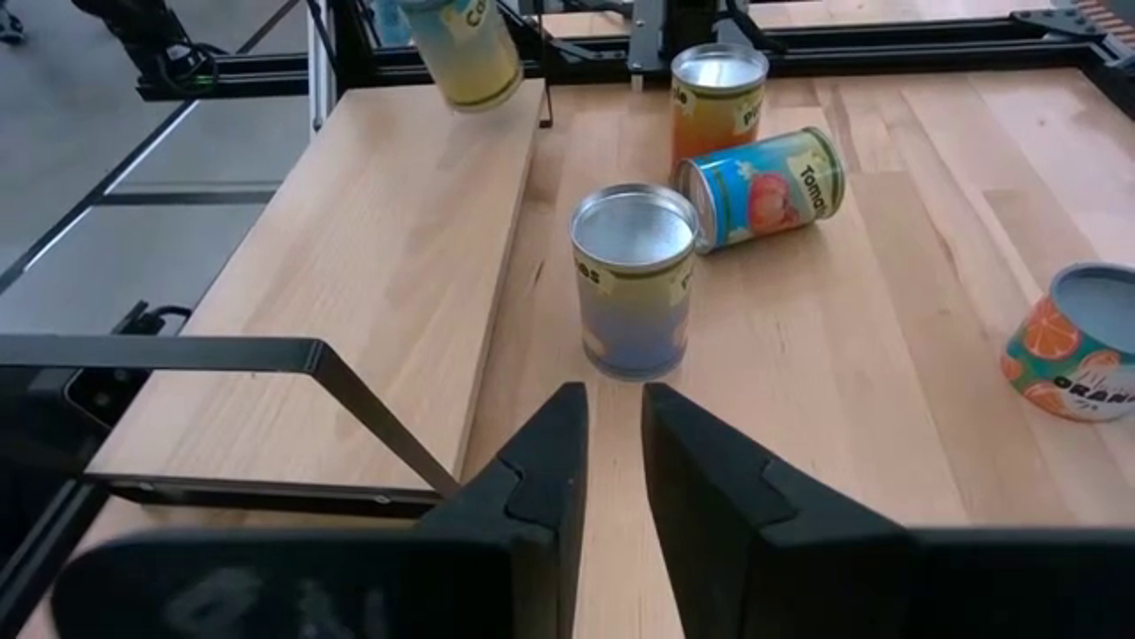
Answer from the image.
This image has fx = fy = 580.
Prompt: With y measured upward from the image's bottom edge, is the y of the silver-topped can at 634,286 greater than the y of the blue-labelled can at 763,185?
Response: No.

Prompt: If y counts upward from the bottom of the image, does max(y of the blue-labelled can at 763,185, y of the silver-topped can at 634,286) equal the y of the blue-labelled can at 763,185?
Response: Yes.

